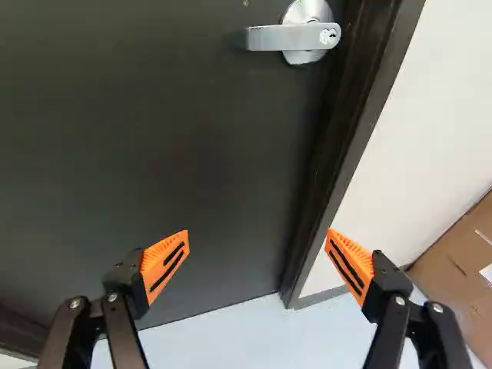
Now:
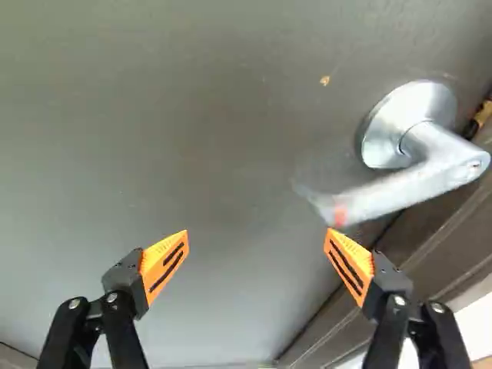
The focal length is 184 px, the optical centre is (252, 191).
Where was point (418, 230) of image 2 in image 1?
[331, 104]
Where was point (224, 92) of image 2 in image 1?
[188, 15]
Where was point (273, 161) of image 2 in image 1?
[227, 63]
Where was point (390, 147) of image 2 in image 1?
[295, 43]
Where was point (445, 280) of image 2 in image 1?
[349, 126]
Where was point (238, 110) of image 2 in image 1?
[198, 27]
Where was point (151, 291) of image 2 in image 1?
on the gripper
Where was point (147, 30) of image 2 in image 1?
out of view
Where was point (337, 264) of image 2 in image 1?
on the gripper
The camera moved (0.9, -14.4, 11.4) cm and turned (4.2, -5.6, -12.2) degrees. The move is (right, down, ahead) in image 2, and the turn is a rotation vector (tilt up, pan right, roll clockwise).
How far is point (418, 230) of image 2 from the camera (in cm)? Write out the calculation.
In image 1: (331, 104)
Lens distortion: small
Without the rotation = (331, 104) rotated by (-4.2, 5.6, 12.2) degrees = (366, 137)
Shift in y = 137 - 230 = -93 px
Pixels from centre = 137 - 191 = -54 px
Depth = (focal length * move down - pixels from centre * move ahead) / shift = (184 * (-14.4) - (-54) * 11.4) / (-93) = (-2649.6 - (-615.6)) / (-93) = -2034 / (-93) = 21.9 cm
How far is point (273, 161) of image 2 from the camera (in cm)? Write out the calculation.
In image 1: (227, 63)
Lens distortion: small
Without the rotation = (227, 63) rotated by (-4.2, 5.6, 12.2) degrees = (271, 82)
Shift in y = 82 - 161 = -79 px
Pixels from centre = 82 - 191 = -109 px
Depth = (focal length * move down - pixels from centre * move ahead) / shift = (184 * (-14.4) - (-109) * 11.4) / (-79) = (-2649.6 - (-1242.6)) / (-79) = -1407 / (-79) = 17.8 cm
